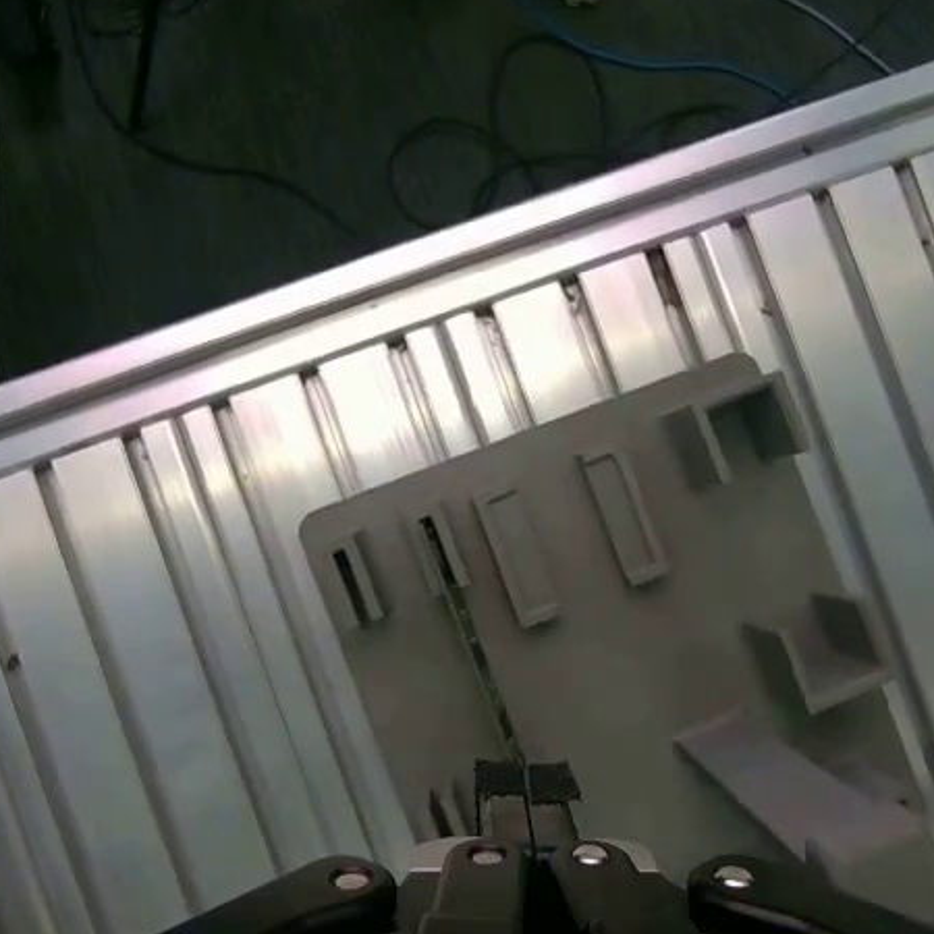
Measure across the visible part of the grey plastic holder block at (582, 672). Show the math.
Actual size ≈ 20.6 cm
Edge pixels: (382, 750), (837, 575)
Size in pixels = √((837 - 382)² + (750 - 575)²) = 487 px
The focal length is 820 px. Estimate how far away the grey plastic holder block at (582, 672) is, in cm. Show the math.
Distance from the camera = focal length · actual size / size in pixels = 820 · 20.6 / 487 = 34.7 cm
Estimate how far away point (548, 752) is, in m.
0.341
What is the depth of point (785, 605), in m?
0.346
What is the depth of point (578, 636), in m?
0.343
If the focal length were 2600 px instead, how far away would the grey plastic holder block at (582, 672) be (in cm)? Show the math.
Distance from the camera = focal length · actual size / size in pixels = 2600 · 20.6 / 487 = 110.0 cm
